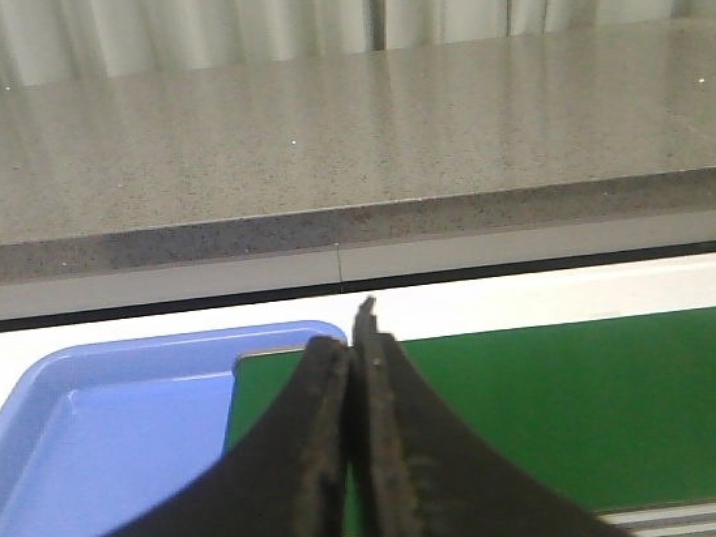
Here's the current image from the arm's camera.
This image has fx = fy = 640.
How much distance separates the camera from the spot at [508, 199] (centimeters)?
The spot at [508, 199] sits about 60.2 centimeters away.
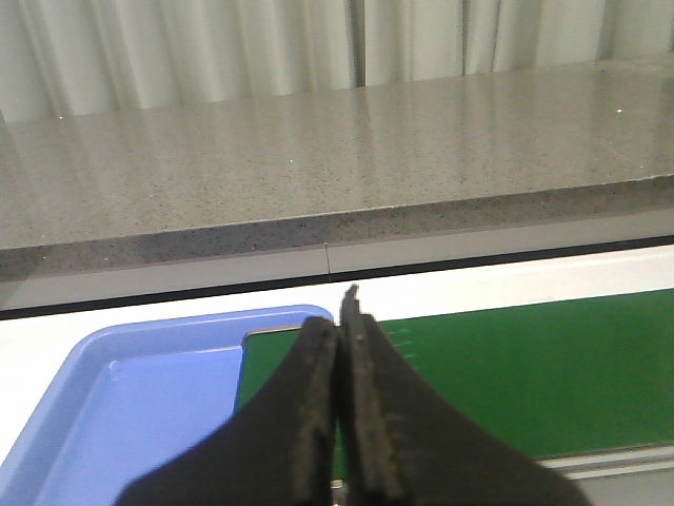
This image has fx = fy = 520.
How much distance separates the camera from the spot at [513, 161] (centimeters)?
The spot at [513, 161] sits about 68.7 centimeters away.
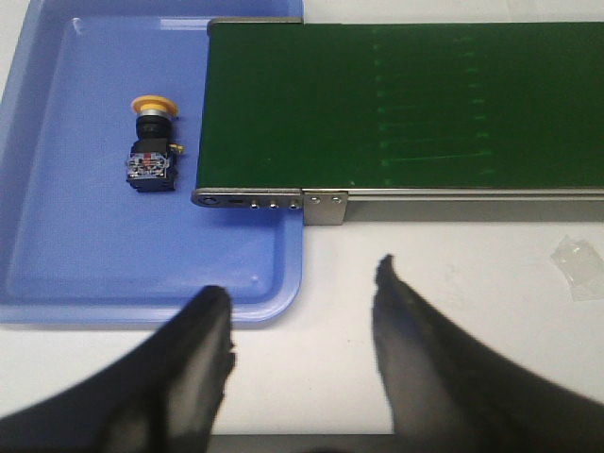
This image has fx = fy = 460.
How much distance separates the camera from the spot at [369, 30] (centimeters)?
The spot at [369, 30] sits about 37.7 centimeters away.
